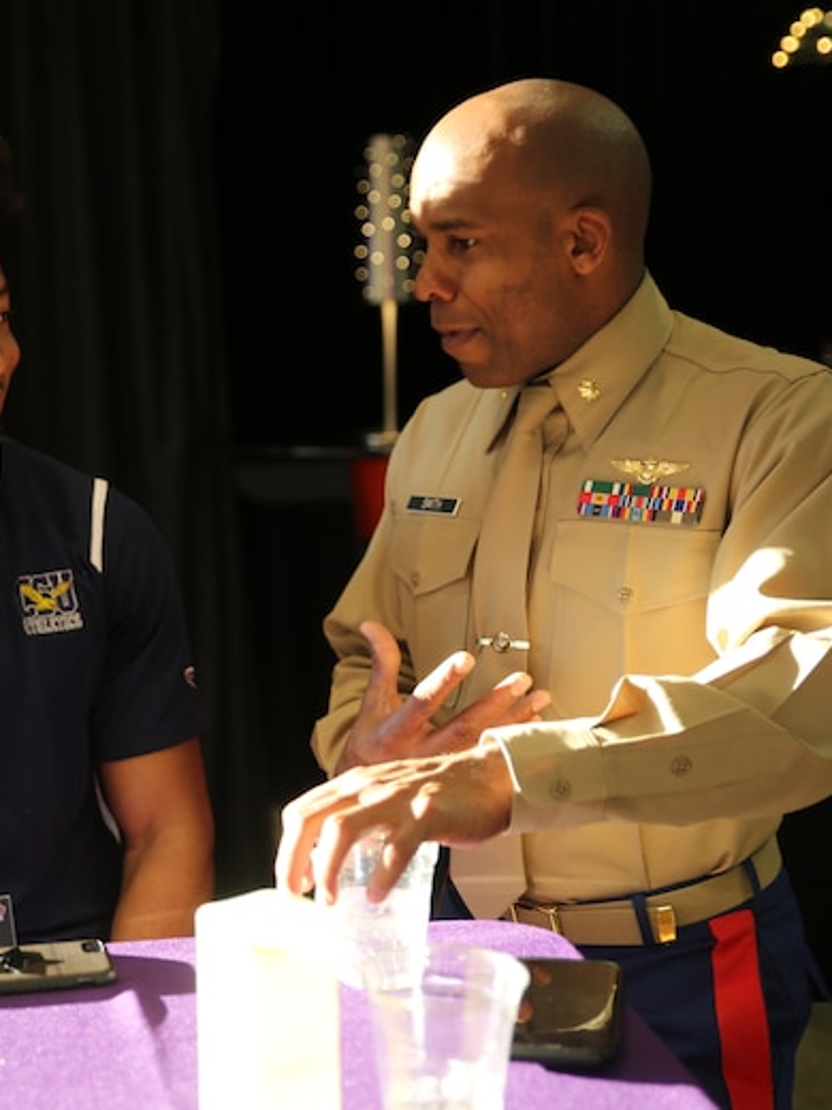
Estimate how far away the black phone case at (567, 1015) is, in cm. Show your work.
Edge pixels: (567, 959), (567, 1071)
Real size ≈ 8.6 cm
Size in the image = 1071 − 959 = 112 px
Focal length ≈ 1860 px
Distance = focal length × real size / size in the image = 1860 × 8.6 / 112 = 142.8 cm
